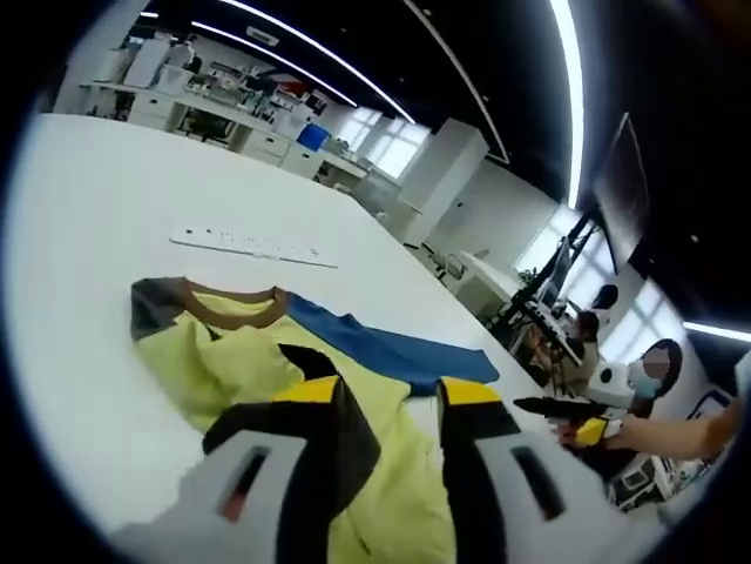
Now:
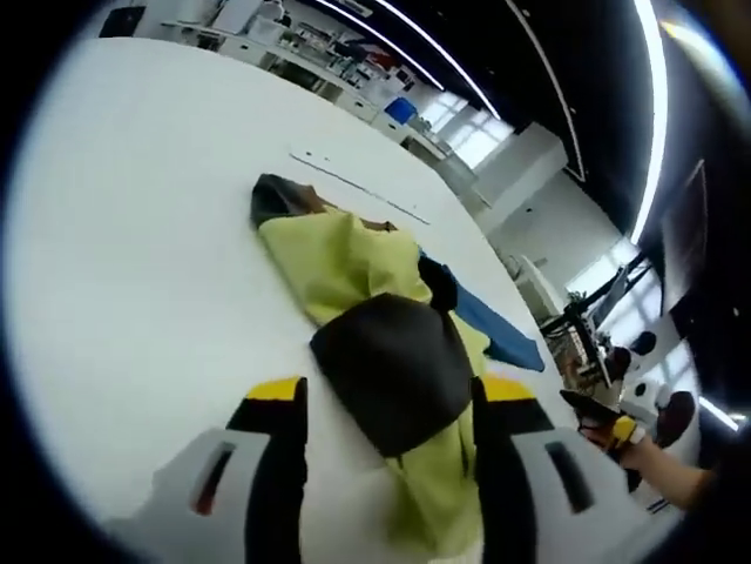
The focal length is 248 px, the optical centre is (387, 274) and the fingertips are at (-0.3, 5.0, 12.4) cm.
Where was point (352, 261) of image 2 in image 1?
[209, 372]
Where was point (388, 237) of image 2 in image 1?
[236, 343]
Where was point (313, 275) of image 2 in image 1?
[183, 388]
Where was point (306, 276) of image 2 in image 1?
[179, 389]
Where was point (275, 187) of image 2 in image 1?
[142, 298]
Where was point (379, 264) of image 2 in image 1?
[227, 378]
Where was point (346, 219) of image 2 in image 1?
[191, 334]
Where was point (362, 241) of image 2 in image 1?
[209, 356]
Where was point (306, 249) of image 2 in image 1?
[170, 366]
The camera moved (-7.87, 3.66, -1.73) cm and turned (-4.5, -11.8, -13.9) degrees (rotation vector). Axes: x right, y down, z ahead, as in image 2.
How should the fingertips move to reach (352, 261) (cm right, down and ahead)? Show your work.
In image 1: (209, 372)
Lens distortion: too large to triangulate
Estimated depth: about 16.5 cm
Right of the camera = (x - centre x) * depth / focal length = (352 - 387) * 16.5 / 248 = -2.3 cm
Down from the camera = (y - centre y) * depth / focal length = (261 - 274) * 16.5 / 248 = -0.9 cm
Offset = (right, down, depth) - fingertips = (-2.3, -0.9, 16.5) - (-0.3, 5.0, 12.4) = (-2.0, -5.9, 4.1) cm
Would the fingertips close on that exact spot? no
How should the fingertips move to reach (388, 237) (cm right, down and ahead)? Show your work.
In image 1: (236, 343)
Lens distortion: too large to triangulate
Estimated depth: about 17.1 cm
Right of the camera = (x - centre x) * depth / focal length = (388 - 387) * 17.1 / 248 = 0.1 cm
Down from the camera = (y - centre y) * depth / focal length = (237 - 274) * 17.1 / 248 = -2.6 cm
Offset = (right, down, depth) - fingertips = (0.1, -2.6, 17.1) - (-0.3, 5.0, 12.4) = (0.4, -7.6, 4.7) cm
Would the fingertips close on that exact spot? no
